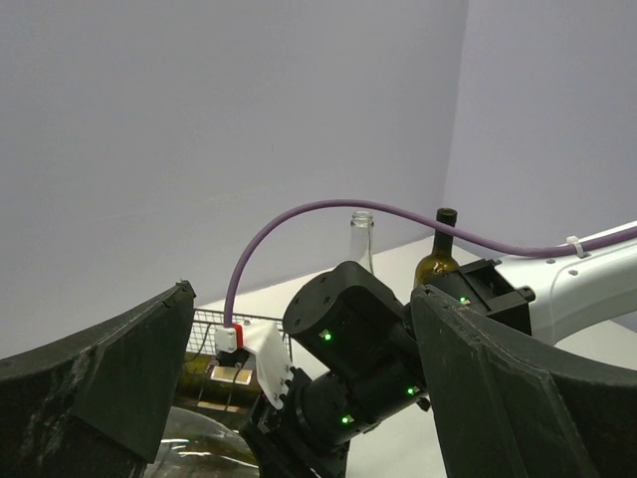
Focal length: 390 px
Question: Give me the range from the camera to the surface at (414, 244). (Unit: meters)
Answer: It's about 1.144 m away.

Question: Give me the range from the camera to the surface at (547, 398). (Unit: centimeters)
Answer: About 6.0 cm.

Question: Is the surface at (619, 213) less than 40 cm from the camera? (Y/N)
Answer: N

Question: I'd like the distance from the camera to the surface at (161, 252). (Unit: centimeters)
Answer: 77.8 cm or so.

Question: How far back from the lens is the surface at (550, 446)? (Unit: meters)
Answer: I'd estimate 0.061 m.

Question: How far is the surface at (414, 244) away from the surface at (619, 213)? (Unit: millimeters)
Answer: approx 496 mm

